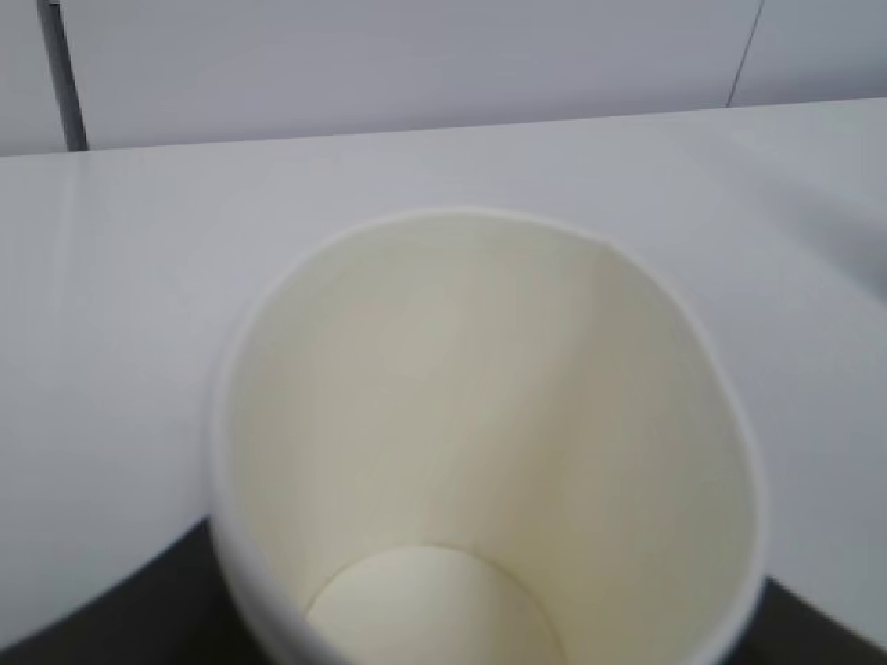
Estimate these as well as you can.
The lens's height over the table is 130 millimetres.
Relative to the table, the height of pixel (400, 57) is 35 millimetres.
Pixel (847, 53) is 29 millimetres above the table.
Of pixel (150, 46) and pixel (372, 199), pixel (372, 199) is lower.
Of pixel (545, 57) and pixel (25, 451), pixel (545, 57) is higher.
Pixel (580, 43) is 39 millimetres above the table.
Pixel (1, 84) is 27 millimetres above the table.
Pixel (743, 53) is 31 millimetres above the table.
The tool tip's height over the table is 36 millimetres.
